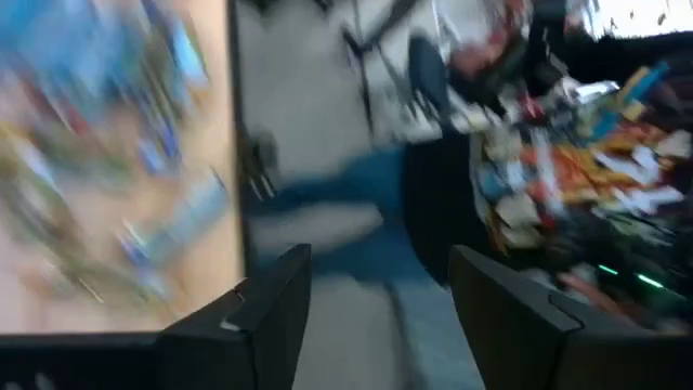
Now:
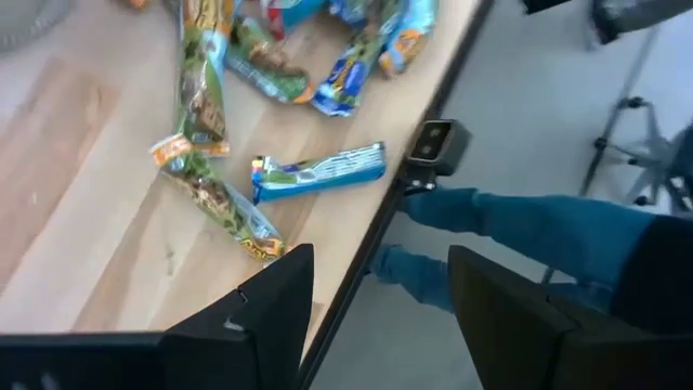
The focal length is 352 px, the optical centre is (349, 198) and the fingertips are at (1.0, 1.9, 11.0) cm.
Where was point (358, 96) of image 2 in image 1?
[179, 147]
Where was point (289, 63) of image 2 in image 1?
[107, 147]
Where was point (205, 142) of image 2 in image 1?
[66, 242]
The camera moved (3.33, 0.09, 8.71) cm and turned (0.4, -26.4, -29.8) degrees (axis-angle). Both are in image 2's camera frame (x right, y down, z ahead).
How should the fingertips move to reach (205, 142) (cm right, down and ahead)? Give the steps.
In image 1: (66, 242)
Lens distortion: small
With the camera's turn undone = (66, 242) rotated by (-0.4, 26.4, 29.8) degrees = (277, 155)
Parallax in x = 277 − 205 = 72 px
Pixels from centre = 277 − 349 = -72 px
Depth = (focal length × move right − pixels from centre × move ahead) ÷ parallax = (352 × 3.33 − (-72) × 8.71) ÷ 72 = (1172.16 − (-627.12)) ÷ 72 = 1799.28 ÷ 72 = 25.0 cm
Right of the camera = (x − centre x) × depth ÷ focal length = (205 − 349) × 25.0 ÷ 352 = -10.2 cm
Down from the camera = (y − centre y) × depth ÷ focal length = (142 − 198) × 25.0 ÷ 352 = -4.0 cm
Offset = (right, down, depth) − fingertips = (-10.2, -4.0, 25.0) − (1.0, 1.9, 11.0) = (-11.2, -5.9, 14.0) cm
Would closing now pinch that exact spot? no
